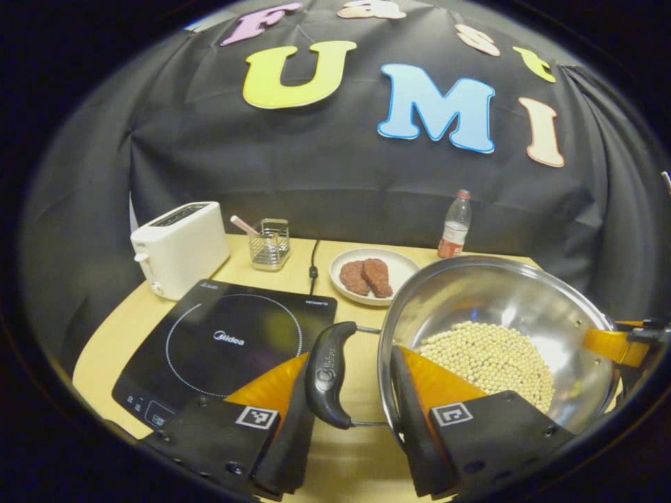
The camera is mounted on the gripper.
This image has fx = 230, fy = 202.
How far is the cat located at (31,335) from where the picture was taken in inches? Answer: No cat in view, so I can't say.
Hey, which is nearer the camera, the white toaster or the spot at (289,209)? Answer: the white toaster
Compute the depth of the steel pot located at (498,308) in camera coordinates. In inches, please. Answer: about 8.3 inches
